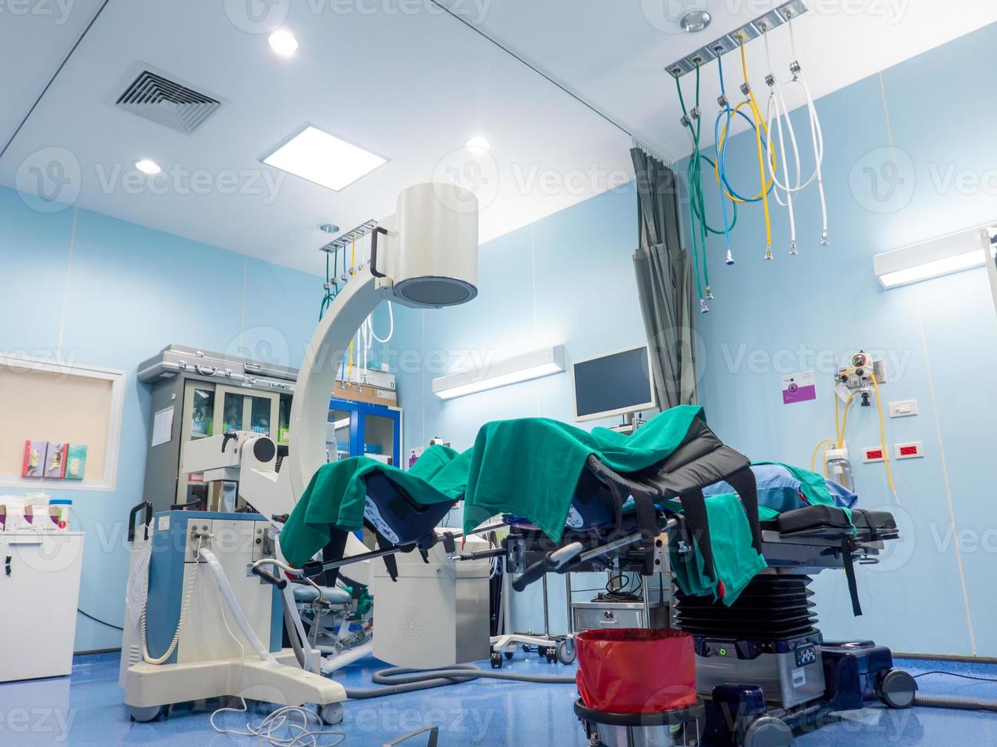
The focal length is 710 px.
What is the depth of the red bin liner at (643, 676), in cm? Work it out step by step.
Opposite edges: (575, 674), (696, 674)
Physical size ~ 31.8 cm
Size in the image = 696 - 575 = 121 px
Distance = focal length * physical size / size in the image = 710 * 31.8 / 121 = 186.6 cm
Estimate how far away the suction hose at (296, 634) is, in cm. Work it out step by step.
Opposite edges: (280, 595), (308, 667)
Physical size ~ 33.4 cm
Size in the image = sqrt((308 - 280)**2 + (667 - 595)**2) = 77 px
Distance = focal length * physical size / size in the image = 710 * 33.4 / 77 = 308.0 cm
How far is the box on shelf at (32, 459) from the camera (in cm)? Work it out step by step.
Opposite edges: (36, 440), (31, 478)
Physical size ~ 25.6 cm
Size in the image = sqrt((36 - 31)**2 + (478 - 440)**2) = 38 px
Distance = focal length * physical size / size in the image = 710 * 25.6 / 38 = 478.3 cm
